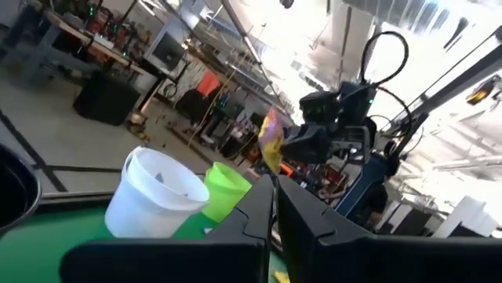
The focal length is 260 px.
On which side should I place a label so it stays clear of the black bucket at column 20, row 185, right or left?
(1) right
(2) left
1
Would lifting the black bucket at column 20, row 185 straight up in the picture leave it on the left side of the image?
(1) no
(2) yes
2
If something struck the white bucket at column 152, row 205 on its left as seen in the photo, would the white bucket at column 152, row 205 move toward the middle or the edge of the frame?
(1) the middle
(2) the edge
1
